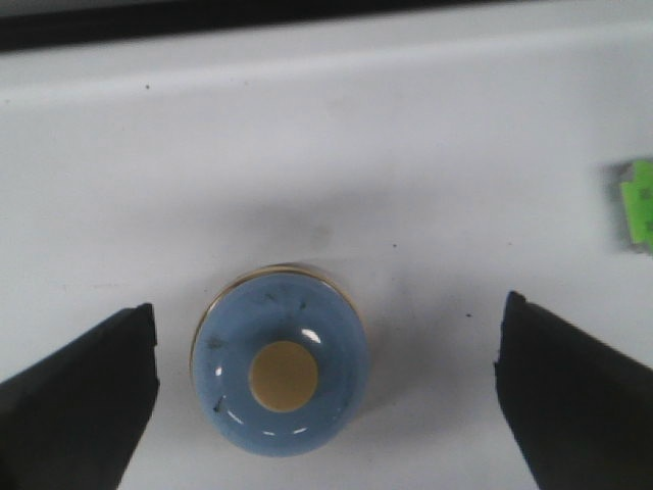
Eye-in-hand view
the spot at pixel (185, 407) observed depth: 18 centimeters
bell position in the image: (281, 376)
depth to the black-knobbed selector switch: No black-knobbed selector switch visible
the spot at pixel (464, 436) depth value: 19 centimeters
